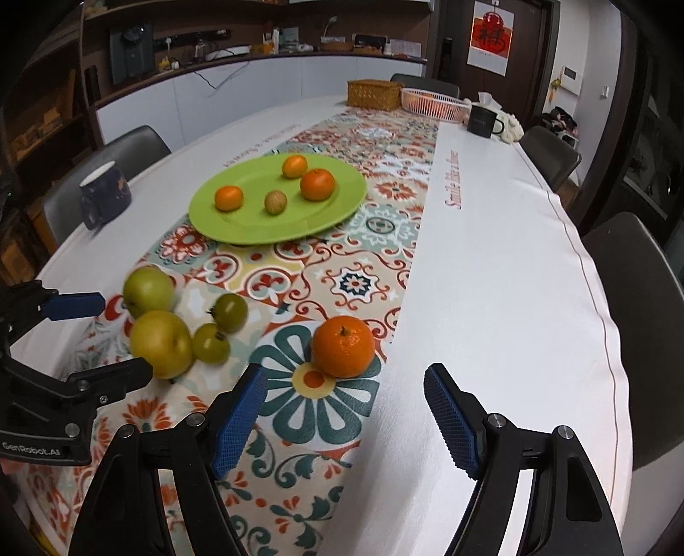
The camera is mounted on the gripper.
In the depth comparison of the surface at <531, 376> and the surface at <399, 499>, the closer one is the surface at <399, 499>.
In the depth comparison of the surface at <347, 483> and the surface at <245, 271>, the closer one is the surface at <347, 483>.
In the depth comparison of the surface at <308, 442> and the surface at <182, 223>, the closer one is the surface at <308, 442>.
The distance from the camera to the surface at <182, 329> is 15 cm.
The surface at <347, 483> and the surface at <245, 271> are 19 cm apart.
